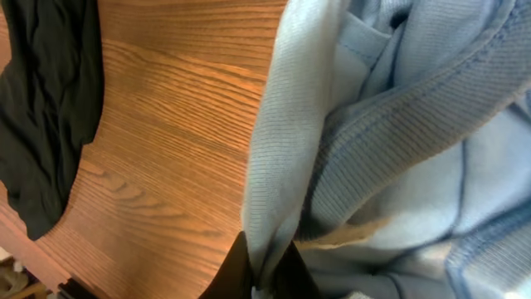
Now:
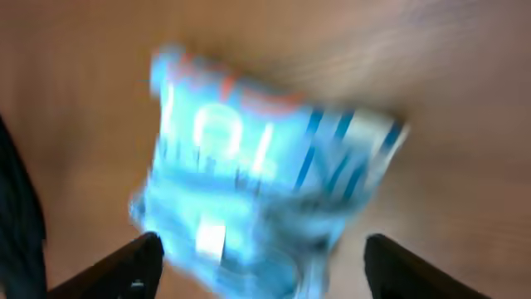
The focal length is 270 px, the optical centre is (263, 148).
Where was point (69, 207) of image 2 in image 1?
[150, 99]
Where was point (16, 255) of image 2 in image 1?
[46, 138]
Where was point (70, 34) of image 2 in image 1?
out of view
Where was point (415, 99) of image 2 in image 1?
out of view
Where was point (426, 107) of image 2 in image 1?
out of view
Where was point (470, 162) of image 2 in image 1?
out of view
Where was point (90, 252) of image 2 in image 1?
[159, 168]
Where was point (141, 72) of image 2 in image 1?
out of view
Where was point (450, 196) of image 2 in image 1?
out of view
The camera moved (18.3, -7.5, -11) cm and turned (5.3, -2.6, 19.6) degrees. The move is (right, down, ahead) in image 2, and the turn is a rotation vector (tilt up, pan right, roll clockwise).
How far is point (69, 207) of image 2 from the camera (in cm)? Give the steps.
Same point in image 1: (150, 99)
Lens distortion: small
Without the rotation = (150, 99) rotated by (-5.3, 2.6, -19.6) degrees = (159, 162)
Shift in x = 159 − 69 = 90 px
Pixels from centre = 159 − 263 = -104 px
Depth = (focal length × move right − pixels from centre × move ahead) / shift = (270 × 18.3 − (-104) × (-11)) / 90 = (4941 − 1144) / 90 = 3797 / 90 = 42.2 cm
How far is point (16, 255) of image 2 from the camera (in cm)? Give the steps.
Same point in image 1: (46, 138)
Lens distortion: small
Without the rotation = (46, 138) rotated by (-5.3, 2.6, -19.6) degrees = (76, 232)
Shift in x = 76 − 16 = 60 px
Pixels from centre = 76 − 263 = -187 px
Depth = (focal length × move right − pixels from centre × move ahead) / shift = (270 × 18.3 − (-187) × (-11)) / 60 = (4941 − 2057) / 60 = 2884 / 60 = 48.1 cm
